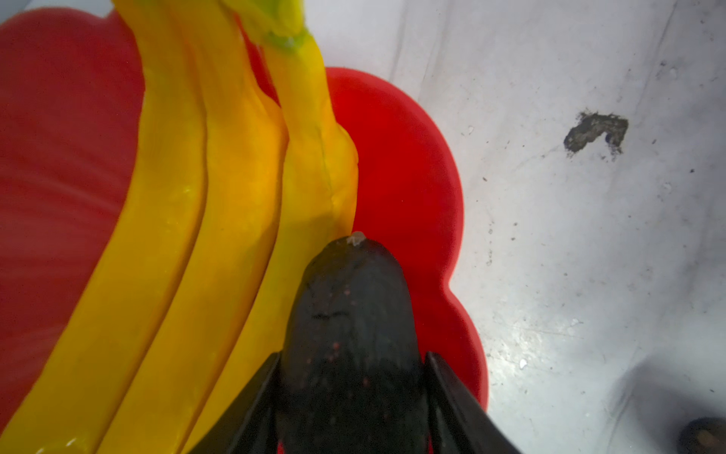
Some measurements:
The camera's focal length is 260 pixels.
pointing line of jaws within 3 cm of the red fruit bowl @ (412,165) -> No
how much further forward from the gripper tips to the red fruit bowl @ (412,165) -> 3.6 cm forward.
